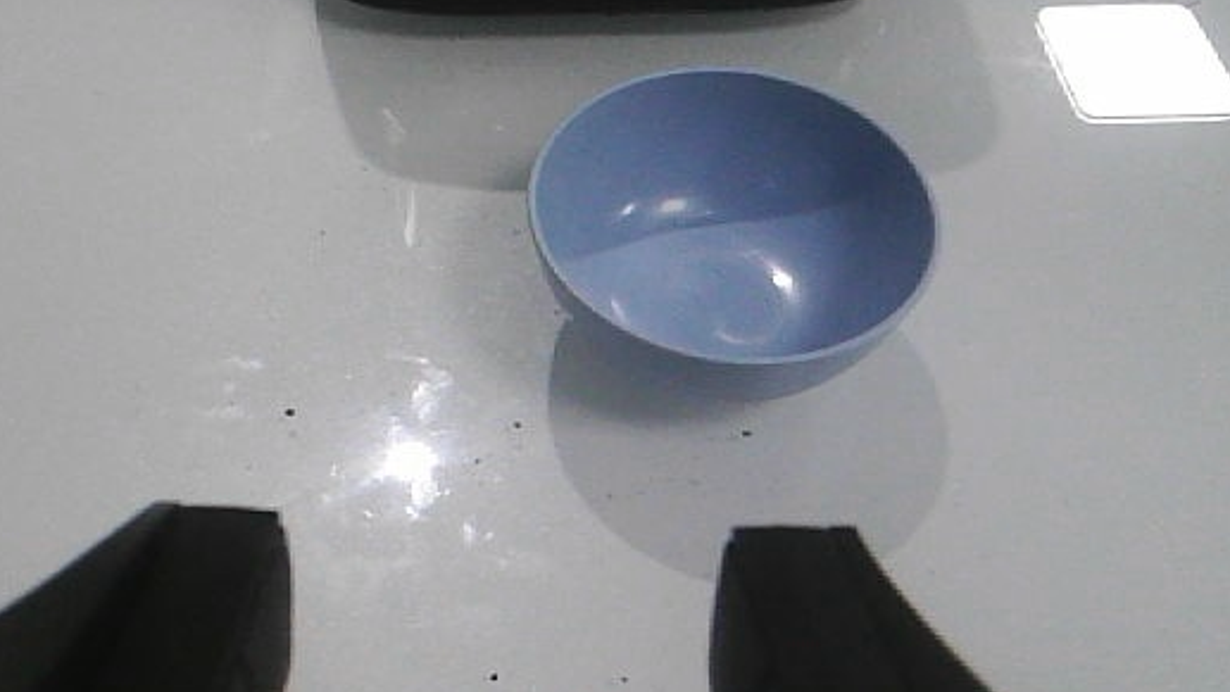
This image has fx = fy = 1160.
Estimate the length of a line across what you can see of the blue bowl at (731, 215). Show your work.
True size ≈ 13.4 cm
Edges: (544, 148), (921, 289)
Size in the image = √((921 − 544)² + (289 − 148)²) = 403 px
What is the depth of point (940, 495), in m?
0.383
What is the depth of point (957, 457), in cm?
39.2
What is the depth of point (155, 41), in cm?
52.6
